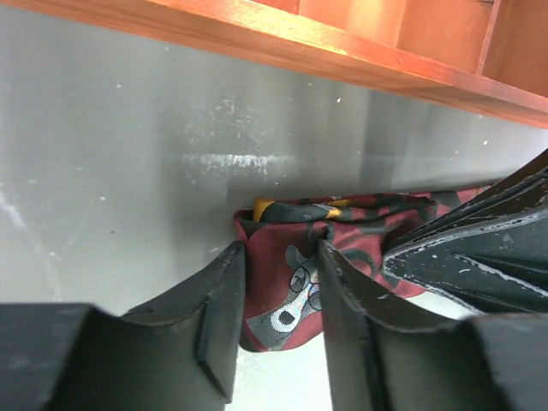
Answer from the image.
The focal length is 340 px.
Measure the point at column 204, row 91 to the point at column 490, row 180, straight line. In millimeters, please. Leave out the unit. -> 215
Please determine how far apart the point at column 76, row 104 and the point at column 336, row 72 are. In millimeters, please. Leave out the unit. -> 98
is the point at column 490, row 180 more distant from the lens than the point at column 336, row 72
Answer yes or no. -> Yes.
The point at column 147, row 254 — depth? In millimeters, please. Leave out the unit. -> 138
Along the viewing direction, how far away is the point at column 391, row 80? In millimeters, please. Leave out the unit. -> 135
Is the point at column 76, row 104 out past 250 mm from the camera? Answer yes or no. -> No.
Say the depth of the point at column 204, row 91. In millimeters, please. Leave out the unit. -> 131
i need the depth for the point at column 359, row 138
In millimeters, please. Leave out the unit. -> 174
